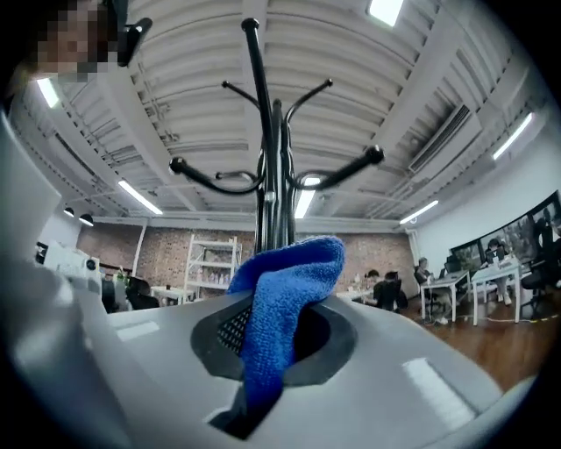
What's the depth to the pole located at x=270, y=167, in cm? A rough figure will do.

The camera is 17cm from the pole located at x=270, y=167.

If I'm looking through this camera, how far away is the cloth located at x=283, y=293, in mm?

68mm.

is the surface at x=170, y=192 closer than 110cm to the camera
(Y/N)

N

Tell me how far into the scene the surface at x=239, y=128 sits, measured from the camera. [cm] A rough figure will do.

Somewhere near 155cm.

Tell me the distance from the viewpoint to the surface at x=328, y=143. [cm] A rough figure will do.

Somewhere near 176cm.

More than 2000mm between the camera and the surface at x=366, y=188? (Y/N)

Y

